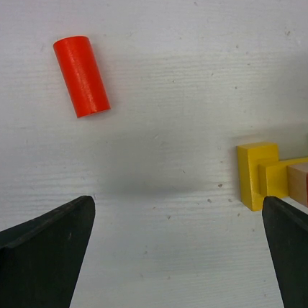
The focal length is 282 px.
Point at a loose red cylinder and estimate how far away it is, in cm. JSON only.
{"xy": [82, 75], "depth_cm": 18.7}
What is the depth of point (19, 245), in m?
0.085
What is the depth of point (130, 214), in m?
0.230
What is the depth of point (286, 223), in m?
0.114
